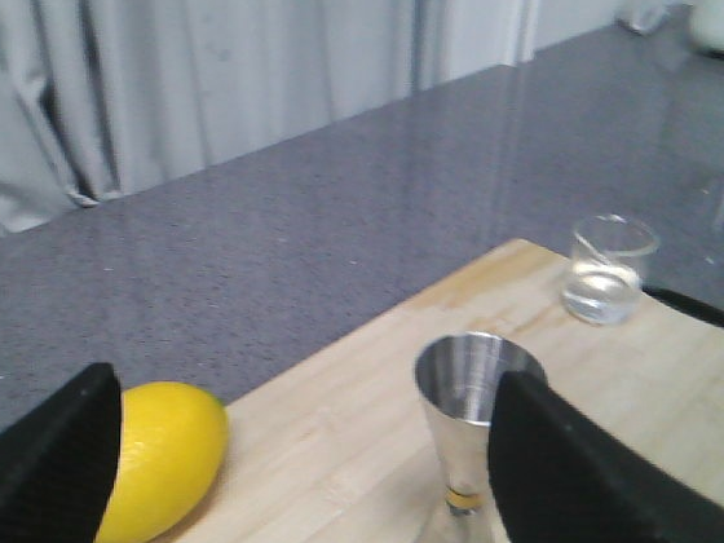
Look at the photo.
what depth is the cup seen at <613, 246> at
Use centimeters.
Around 41.7 cm.
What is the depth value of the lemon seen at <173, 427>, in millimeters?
Around 292 mm.
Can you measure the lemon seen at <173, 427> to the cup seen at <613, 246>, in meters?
Around 0.298 m.
